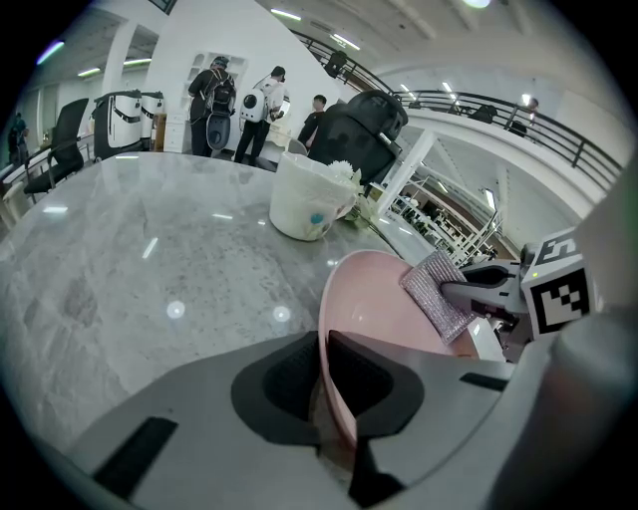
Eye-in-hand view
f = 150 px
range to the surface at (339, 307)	13.8 cm
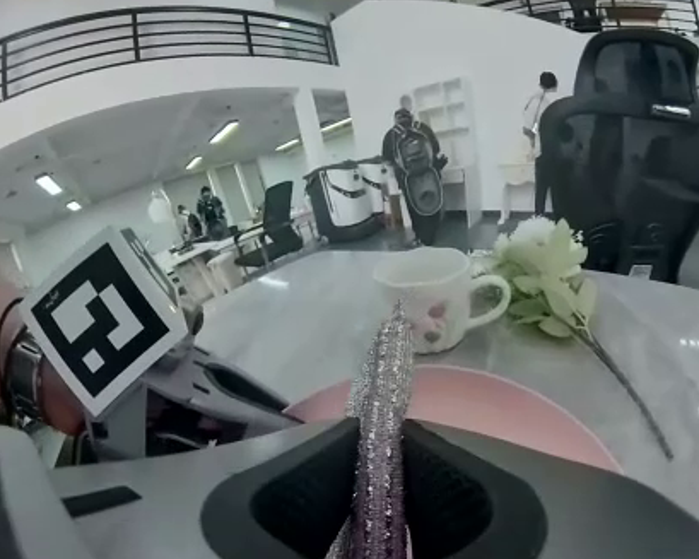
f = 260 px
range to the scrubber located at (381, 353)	11.3 cm
